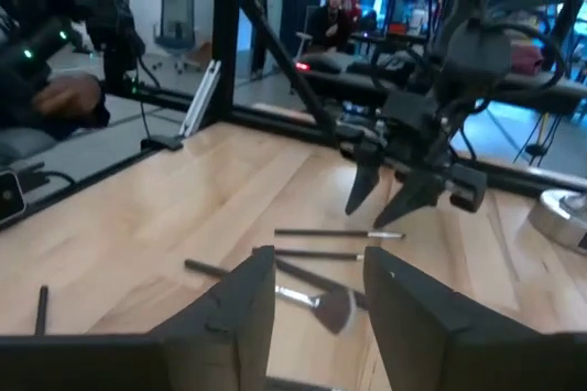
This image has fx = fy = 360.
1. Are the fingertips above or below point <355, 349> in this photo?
Above.
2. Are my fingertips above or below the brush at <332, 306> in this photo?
Above.
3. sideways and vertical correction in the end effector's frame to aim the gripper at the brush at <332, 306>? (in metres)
Right 0.025 m, down 0.130 m.
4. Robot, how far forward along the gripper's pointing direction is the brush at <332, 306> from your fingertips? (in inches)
~5.9 in.
